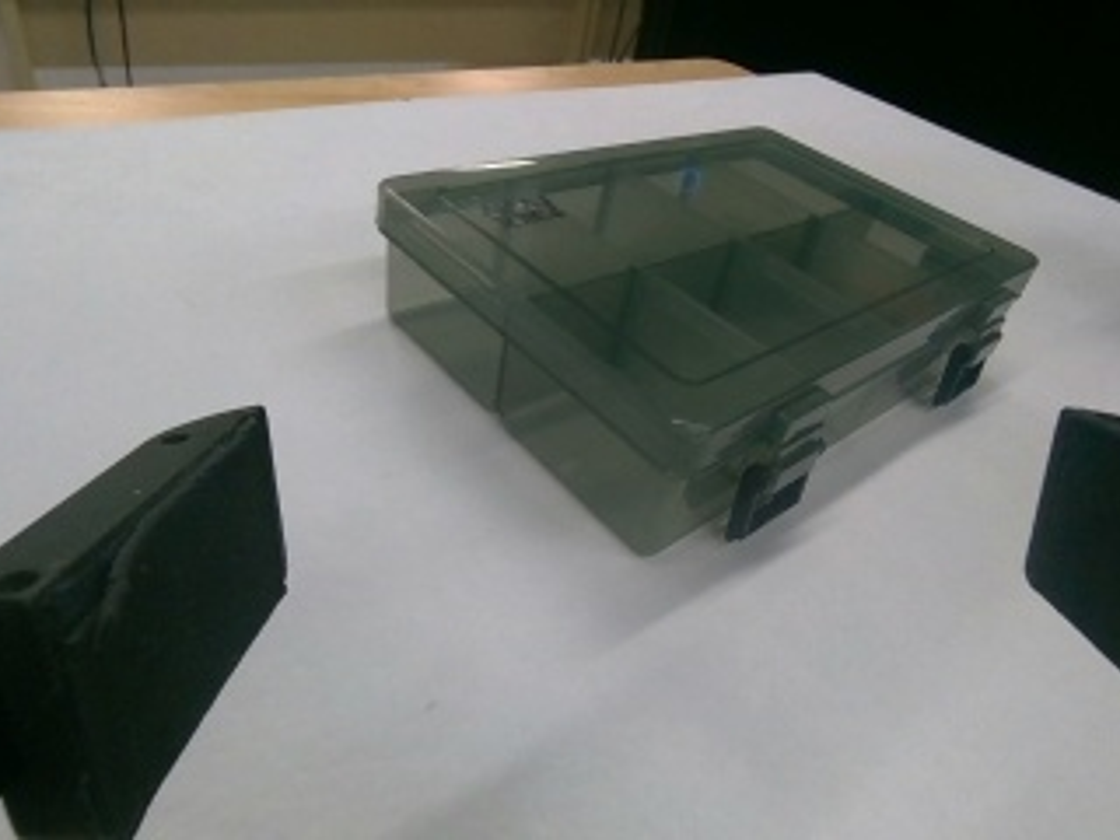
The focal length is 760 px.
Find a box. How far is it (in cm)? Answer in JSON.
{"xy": [684, 306], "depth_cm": 20.8}
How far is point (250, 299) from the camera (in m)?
0.250
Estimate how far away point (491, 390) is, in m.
0.219
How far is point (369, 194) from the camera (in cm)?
32.5
